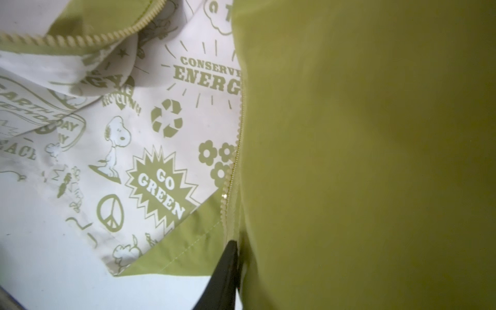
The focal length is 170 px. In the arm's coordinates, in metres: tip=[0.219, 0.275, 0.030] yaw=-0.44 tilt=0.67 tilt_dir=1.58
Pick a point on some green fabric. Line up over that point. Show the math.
Green fabric: pixel (186, 253)
Where the gripper would land: (252, 250)
Offset right in the image ≈ -0.056 m
Offset up in the image ≈ -0.015 m
Image right, in the arm's axes = (cos(yaw), sin(yaw)) = (cos(-0.44), sin(-0.44)) = (0.905, -0.426)
Image up, in the arm's axes = (-sin(yaw), cos(yaw)) = (0.426, 0.905)
Move = offset right * image right + offset up * image up = -0.056 * (0.905, -0.426) + (-0.015) * (0.426, 0.905) = (-0.057, 0.010) m
New position = tip + move = (0.219, 0.275) + (-0.057, 0.010) = (0.162, 0.285) m
Distance to move = sqrt((-0.057)^2 + 0.010^2) = 0.058 m
Lined up before the move (within 0.02 m)? 0.058 >= 0.02, so no
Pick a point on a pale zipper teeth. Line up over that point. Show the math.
Pale zipper teeth: pixel (104, 39)
Where the gripper would land: (252, 250)
Offset right in the image ≈ -0.084 m
Offset up in the image ≈ 0.114 m
Image right, in the arm's axes = (cos(yaw), sin(yaw)) = (cos(-0.44), sin(-0.44)) = (0.905, -0.426)
Image up, in the arm's axes = (-sin(yaw), cos(yaw)) = (0.426, 0.905)
Move = offset right * image right + offset up * image up = -0.084 * (0.905, -0.426) + 0.114 * (0.426, 0.905) = (-0.027, 0.139) m
New position = tip + move = (0.219, 0.275) + (-0.027, 0.139) = (0.192, 0.414) m
Distance to move = sqrt((-0.027)^2 + 0.139^2) = 0.142 m
Lined up before the move (within 0.02 m)? 0.142 >= 0.02, so no
